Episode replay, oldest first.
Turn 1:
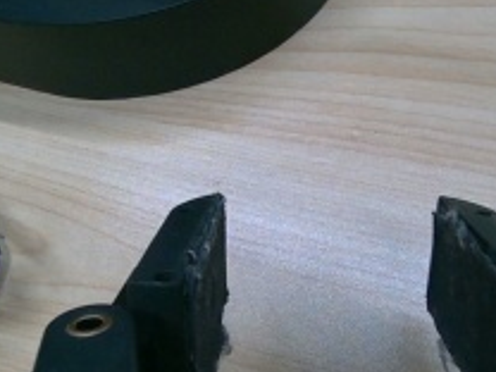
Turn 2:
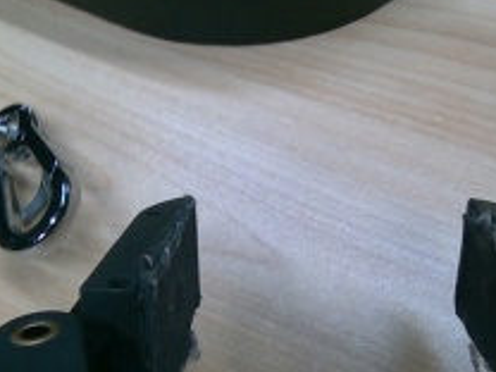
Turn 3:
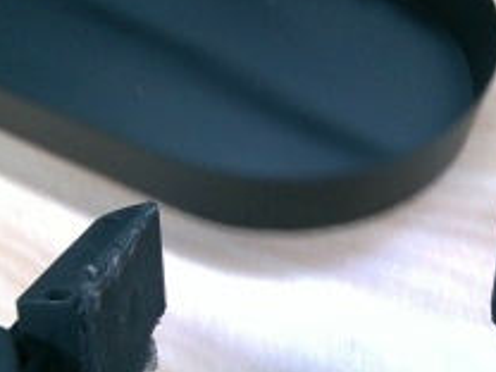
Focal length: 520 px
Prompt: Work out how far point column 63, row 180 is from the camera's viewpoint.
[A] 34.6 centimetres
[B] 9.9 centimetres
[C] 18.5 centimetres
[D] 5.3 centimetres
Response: C

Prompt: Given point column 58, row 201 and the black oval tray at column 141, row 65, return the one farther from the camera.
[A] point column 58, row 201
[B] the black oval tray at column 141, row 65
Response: B

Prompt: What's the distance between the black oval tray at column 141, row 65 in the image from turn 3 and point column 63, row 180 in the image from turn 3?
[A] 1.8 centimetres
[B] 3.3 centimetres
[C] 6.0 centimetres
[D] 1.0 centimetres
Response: C

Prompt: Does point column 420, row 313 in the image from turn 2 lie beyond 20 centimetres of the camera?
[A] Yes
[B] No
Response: B

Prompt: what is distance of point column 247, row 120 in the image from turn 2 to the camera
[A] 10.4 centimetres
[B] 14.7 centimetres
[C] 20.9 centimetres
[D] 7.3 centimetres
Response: B

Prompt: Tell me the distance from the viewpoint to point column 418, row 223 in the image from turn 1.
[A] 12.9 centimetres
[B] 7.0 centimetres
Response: A

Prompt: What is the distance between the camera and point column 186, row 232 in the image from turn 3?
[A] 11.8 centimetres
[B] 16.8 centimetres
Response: B

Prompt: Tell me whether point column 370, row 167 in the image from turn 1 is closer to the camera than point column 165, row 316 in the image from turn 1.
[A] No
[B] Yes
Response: A

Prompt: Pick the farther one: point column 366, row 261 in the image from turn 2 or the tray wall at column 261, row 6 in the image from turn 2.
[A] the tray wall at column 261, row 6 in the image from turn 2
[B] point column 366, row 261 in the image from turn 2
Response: A

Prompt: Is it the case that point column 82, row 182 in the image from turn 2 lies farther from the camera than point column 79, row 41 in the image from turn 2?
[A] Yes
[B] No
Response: B

